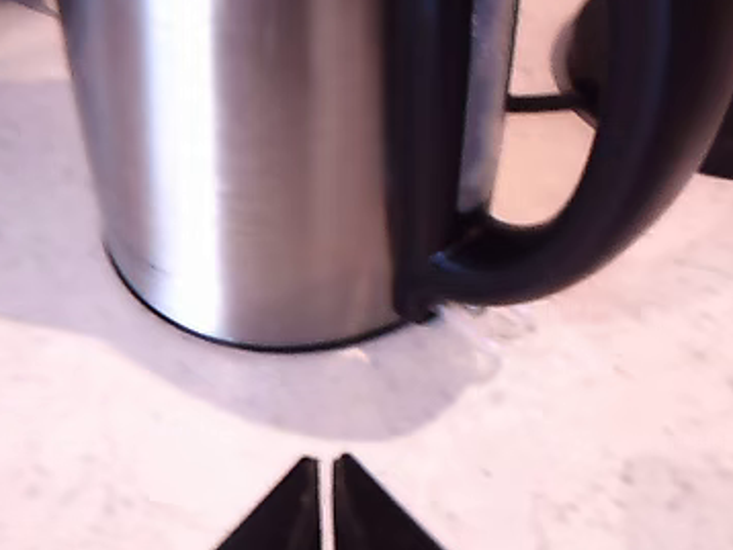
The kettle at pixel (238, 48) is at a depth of 23.9 centimeters.
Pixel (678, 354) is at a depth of 33.6 centimeters.
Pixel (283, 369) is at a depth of 32.7 centimeters.
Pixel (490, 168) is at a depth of 28.1 centimeters.
